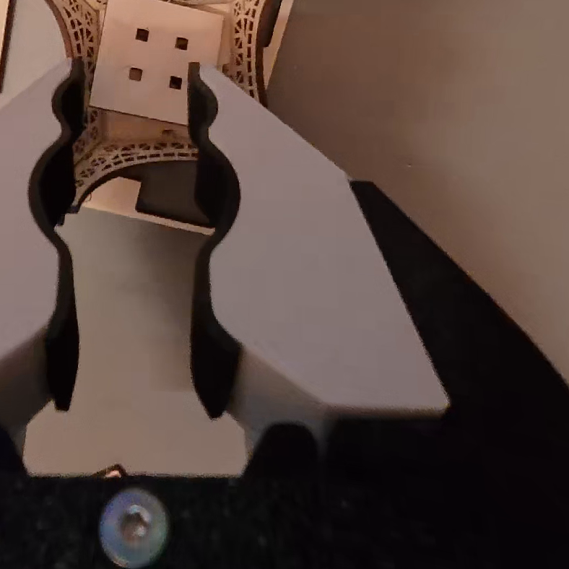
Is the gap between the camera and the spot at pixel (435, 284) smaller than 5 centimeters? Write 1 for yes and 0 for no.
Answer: 0
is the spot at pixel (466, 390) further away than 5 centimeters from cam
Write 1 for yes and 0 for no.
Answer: 1
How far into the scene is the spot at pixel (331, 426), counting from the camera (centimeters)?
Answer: 7.2 centimeters
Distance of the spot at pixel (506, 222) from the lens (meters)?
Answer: 0.206 meters
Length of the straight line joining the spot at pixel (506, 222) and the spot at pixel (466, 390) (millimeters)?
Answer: 141 millimeters
